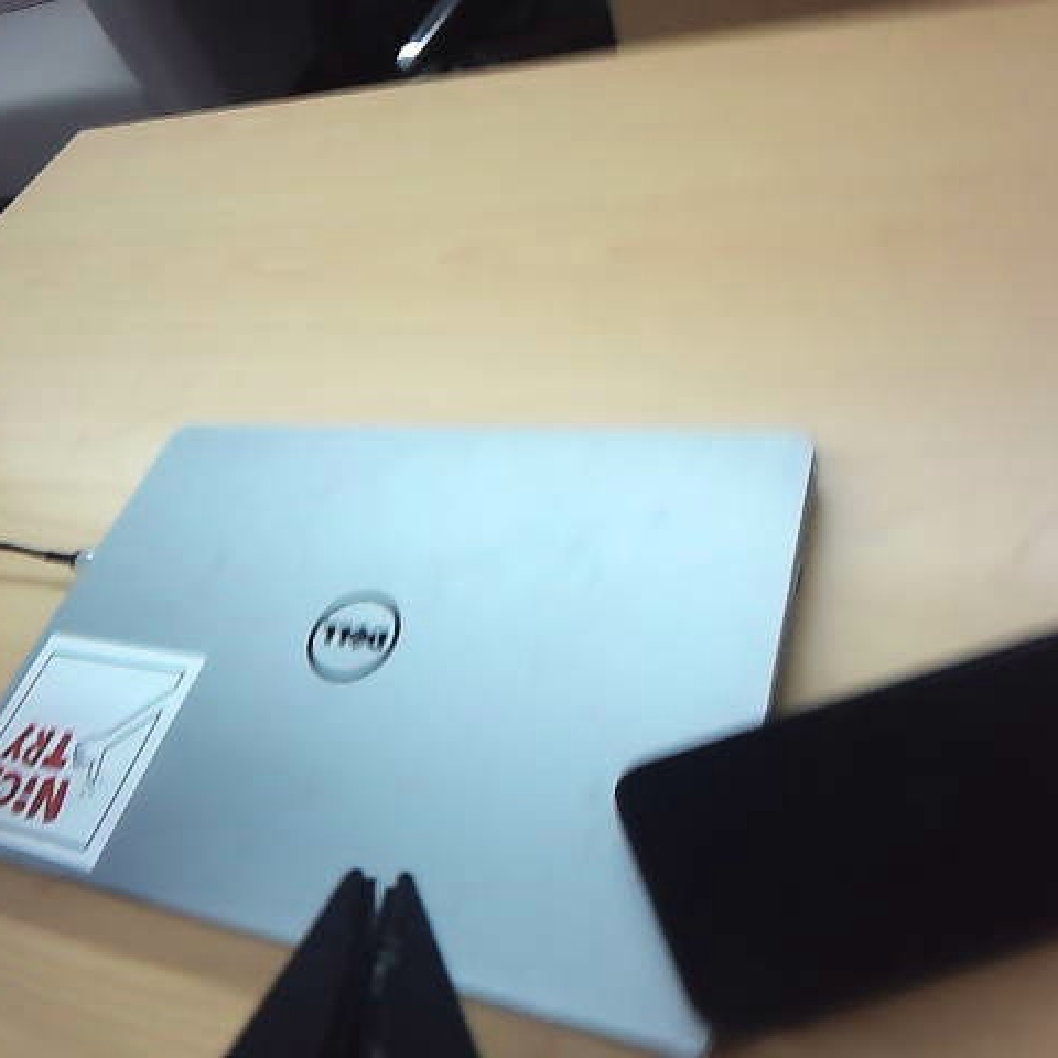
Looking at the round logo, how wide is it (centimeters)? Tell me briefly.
4.1 cm wide.
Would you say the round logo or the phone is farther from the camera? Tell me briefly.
Looks like the round logo.
